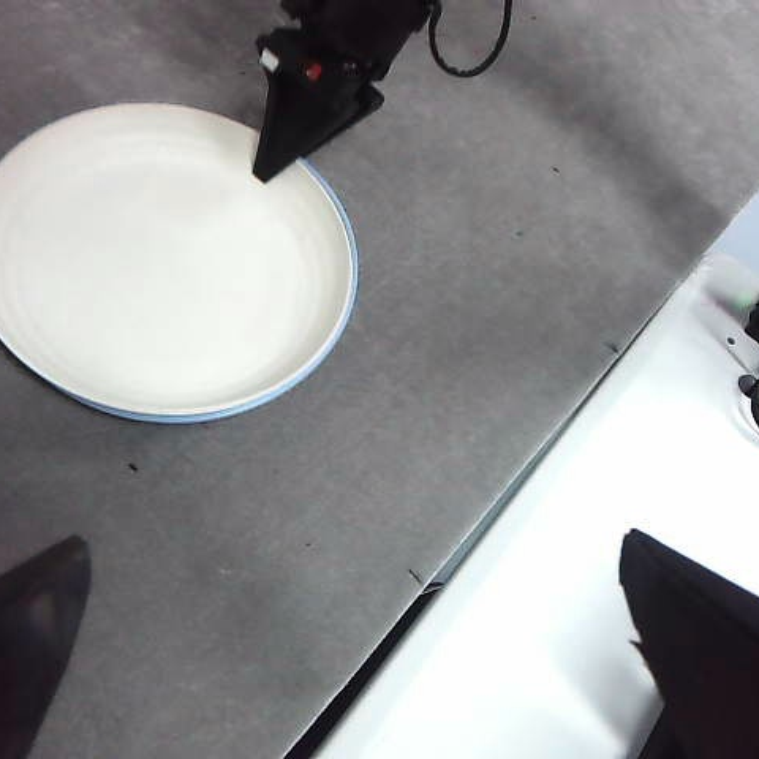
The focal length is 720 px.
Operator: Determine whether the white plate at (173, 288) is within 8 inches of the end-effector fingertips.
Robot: No.
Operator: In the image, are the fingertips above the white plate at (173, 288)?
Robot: No.
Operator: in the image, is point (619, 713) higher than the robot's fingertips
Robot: No.
